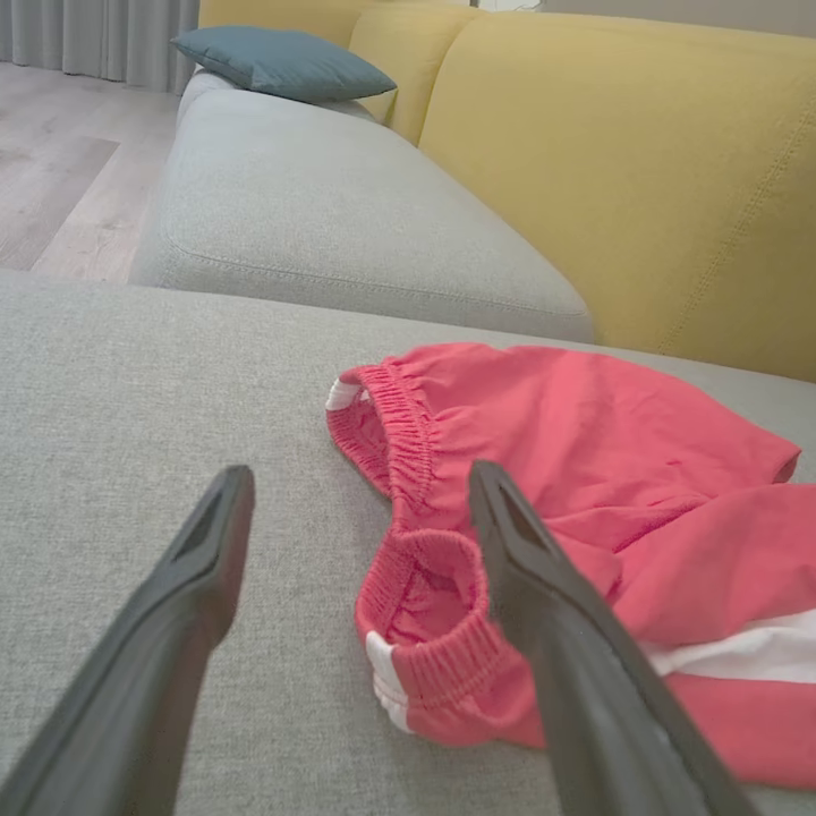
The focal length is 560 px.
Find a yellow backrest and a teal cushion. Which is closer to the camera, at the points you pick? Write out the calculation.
Yellow backrest: at (717, 166), depth ≈ 60.1 cm
Teal cushion: at (285, 64), depth ≈ 143.8 cm
Compare the depths: 60.1 < 143.8
Closer: yellow backrest
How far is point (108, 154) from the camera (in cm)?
191.0
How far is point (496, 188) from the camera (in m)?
1.06
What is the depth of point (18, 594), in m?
0.18
